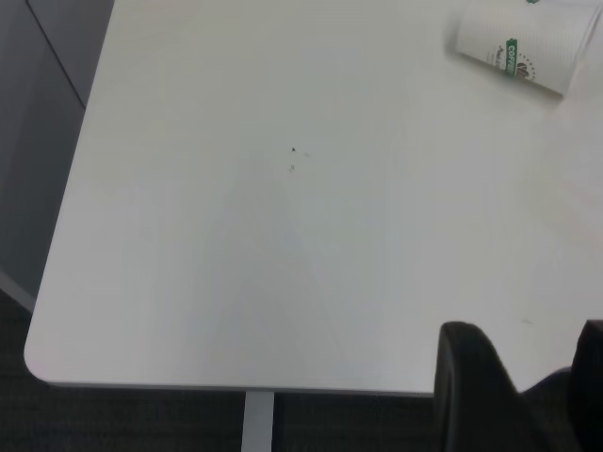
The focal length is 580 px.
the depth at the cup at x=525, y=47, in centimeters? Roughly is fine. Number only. 54
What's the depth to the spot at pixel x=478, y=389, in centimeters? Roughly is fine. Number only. 10
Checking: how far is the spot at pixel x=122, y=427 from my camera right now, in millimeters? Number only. 1346
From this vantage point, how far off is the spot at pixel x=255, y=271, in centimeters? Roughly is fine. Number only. 52
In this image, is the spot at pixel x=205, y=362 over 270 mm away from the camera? yes
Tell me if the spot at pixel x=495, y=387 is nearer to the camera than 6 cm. no
